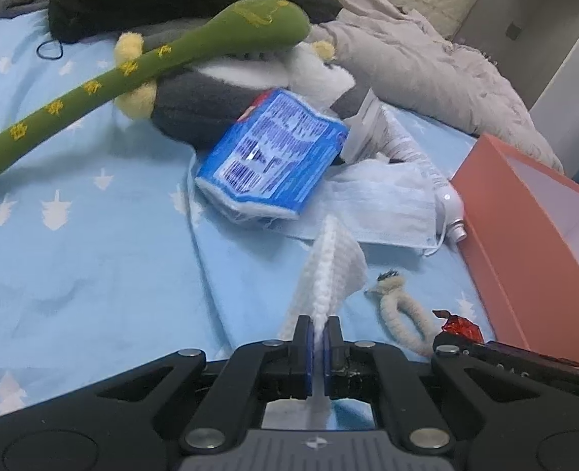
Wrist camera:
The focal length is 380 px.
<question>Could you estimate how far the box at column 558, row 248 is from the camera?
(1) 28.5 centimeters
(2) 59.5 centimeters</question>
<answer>1</answer>
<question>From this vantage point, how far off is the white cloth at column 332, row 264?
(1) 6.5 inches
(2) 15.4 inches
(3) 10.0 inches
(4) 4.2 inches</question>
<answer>1</answer>
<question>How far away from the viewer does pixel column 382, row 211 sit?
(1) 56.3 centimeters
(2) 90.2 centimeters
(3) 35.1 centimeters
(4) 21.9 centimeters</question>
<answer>3</answer>
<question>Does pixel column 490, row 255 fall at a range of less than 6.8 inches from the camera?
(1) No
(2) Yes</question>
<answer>1</answer>
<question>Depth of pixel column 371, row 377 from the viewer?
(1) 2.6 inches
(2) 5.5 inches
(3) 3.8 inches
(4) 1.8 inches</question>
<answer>3</answer>
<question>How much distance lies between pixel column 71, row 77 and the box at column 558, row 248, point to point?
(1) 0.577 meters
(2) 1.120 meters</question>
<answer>1</answer>
